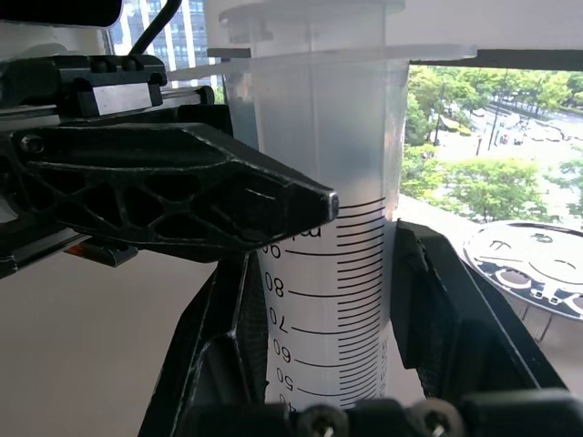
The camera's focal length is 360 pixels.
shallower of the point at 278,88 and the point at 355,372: The point at 278,88.
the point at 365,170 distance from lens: 2.8 in.
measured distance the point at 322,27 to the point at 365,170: 1.1 in.
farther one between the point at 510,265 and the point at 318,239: The point at 510,265.
